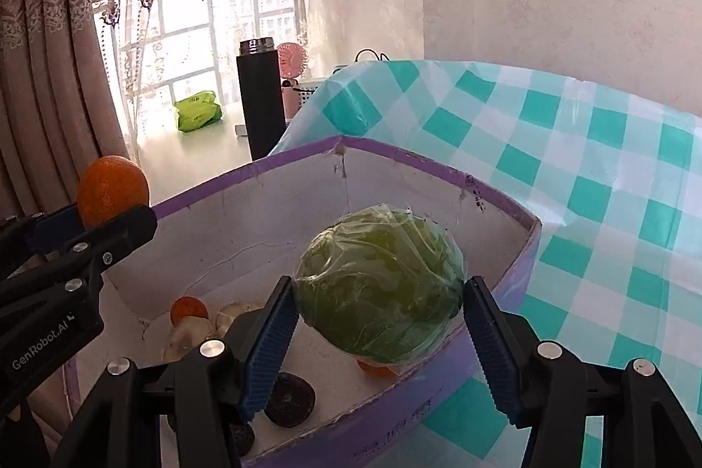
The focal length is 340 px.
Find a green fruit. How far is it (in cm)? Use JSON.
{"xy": [380, 280], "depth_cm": 9.6}
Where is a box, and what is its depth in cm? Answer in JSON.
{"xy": [240, 230], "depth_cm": 33.7}
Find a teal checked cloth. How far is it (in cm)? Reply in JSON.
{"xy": [648, 175], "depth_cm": 35.5}
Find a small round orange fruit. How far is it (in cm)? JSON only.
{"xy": [112, 185], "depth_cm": 12.0}
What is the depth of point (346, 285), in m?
0.096
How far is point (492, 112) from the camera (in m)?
0.492
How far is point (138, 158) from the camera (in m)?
0.657
